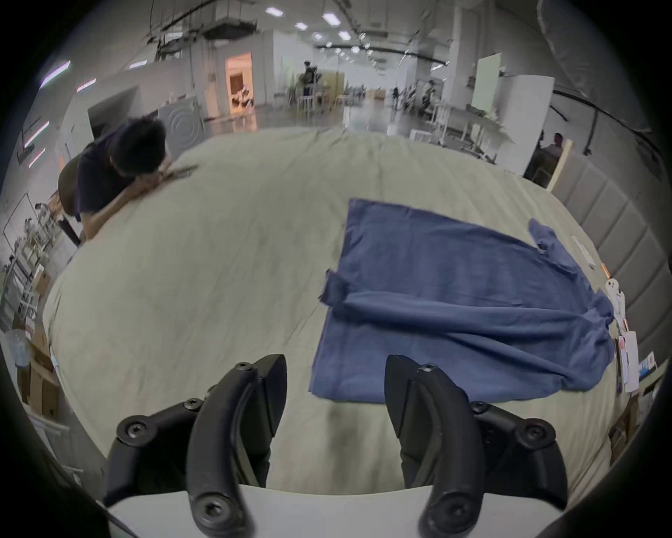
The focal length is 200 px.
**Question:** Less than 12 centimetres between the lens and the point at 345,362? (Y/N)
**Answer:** N.

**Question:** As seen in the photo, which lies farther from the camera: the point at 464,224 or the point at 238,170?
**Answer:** The point at 238,170.

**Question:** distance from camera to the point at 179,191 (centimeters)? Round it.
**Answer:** 37 centimetres.

